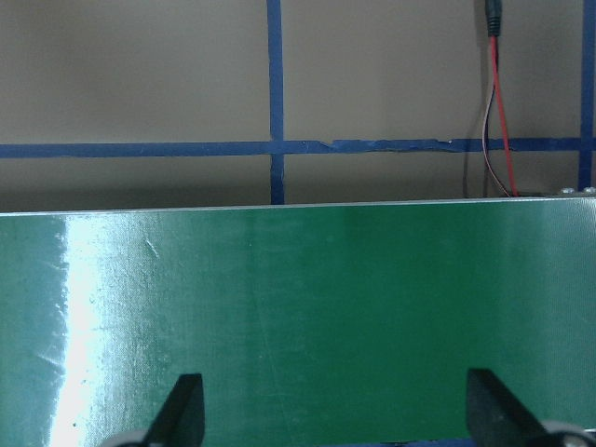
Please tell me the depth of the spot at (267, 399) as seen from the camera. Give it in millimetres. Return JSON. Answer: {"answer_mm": 268}
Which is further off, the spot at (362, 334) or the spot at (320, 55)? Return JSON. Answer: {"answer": "spot at (320, 55)"}
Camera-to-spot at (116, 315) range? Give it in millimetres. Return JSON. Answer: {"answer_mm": 262}
